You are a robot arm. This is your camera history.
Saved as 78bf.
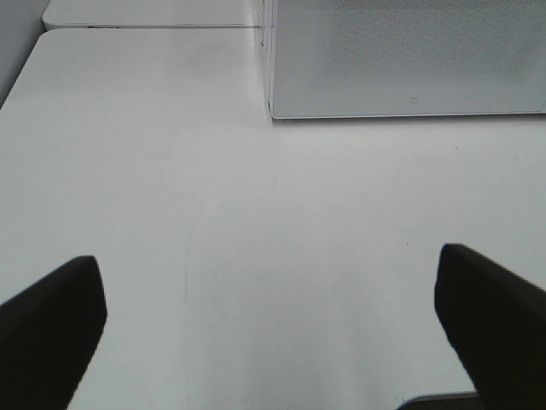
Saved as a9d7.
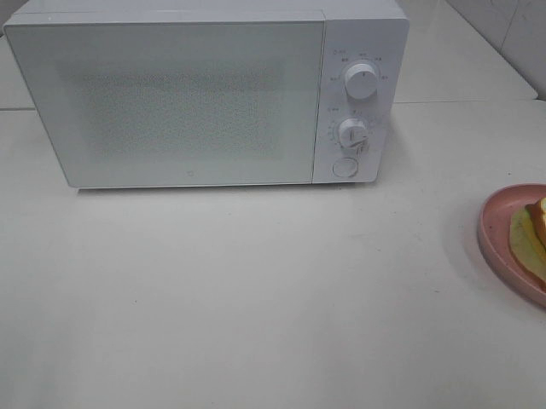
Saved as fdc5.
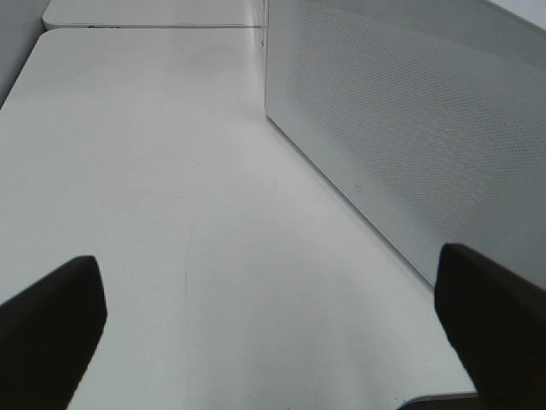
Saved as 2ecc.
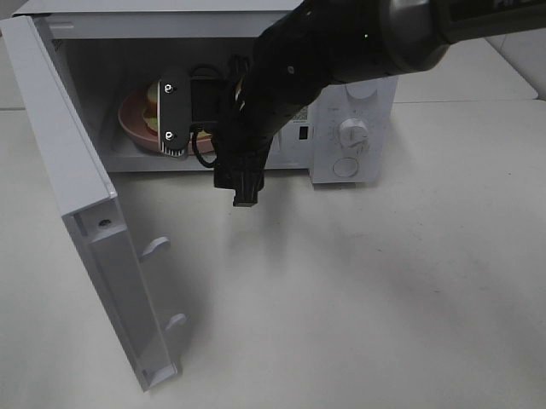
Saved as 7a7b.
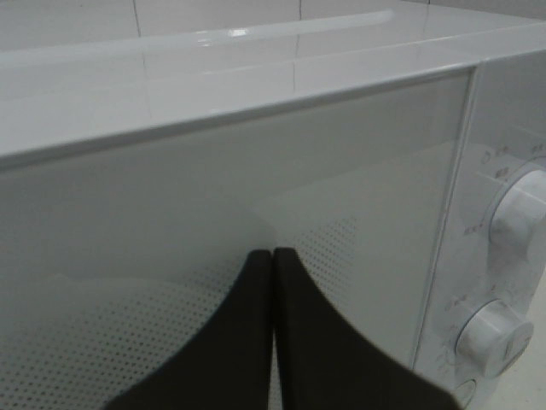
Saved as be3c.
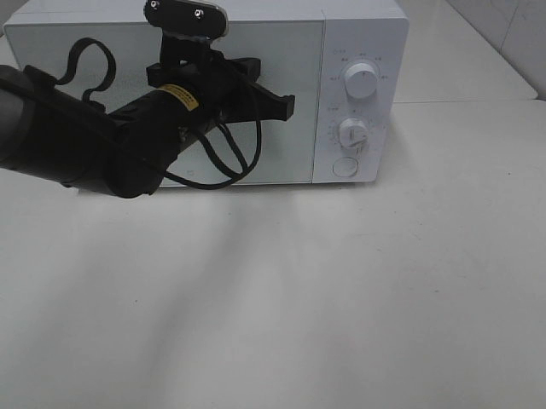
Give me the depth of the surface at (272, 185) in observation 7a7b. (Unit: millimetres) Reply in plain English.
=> Looking through the camera, the surface at (272, 185) in observation 7a7b is about 117 millimeters away.
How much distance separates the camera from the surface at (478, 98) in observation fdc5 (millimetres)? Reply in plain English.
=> The z-distance from the camera to the surface at (478, 98) in observation fdc5 is 271 millimeters.
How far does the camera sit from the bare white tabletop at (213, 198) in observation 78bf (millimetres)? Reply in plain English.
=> Looking through the camera, the bare white tabletop at (213, 198) in observation 78bf is about 465 millimeters away.
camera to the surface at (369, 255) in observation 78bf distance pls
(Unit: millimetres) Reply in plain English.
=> The surface at (369, 255) in observation 78bf appears at a camera distance of 422 millimeters.
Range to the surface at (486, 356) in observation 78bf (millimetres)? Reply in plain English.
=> The depth of the surface at (486, 356) in observation 78bf is 99 millimeters.
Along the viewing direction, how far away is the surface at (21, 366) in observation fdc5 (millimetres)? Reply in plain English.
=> From the lens, the surface at (21, 366) in observation fdc5 is about 84 millimeters away.
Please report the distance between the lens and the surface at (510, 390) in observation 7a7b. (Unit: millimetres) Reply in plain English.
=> The surface at (510, 390) in observation 7a7b appears at a camera distance of 323 millimeters.
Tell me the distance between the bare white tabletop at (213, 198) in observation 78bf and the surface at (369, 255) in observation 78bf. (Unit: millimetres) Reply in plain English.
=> distance from the bare white tabletop at (213, 198) in observation 78bf to the surface at (369, 255) in observation 78bf is roughly 177 millimeters
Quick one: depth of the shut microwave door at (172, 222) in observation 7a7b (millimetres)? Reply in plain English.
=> The shut microwave door at (172, 222) in observation 7a7b is at a depth of 105 millimeters.
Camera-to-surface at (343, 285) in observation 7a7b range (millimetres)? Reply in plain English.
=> Relative to the camera, the surface at (343, 285) in observation 7a7b sits at a depth of 152 millimeters.
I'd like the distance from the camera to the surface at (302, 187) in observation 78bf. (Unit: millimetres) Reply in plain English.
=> Relative to the camera, the surface at (302, 187) in observation 78bf sits at a depth of 478 millimeters.
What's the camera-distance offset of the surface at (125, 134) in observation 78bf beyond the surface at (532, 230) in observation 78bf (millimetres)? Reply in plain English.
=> Relative to the camera, the surface at (125, 134) in observation 78bf is deeper than the surface at (532, 230) in observation 78bf by 78 millimeters.
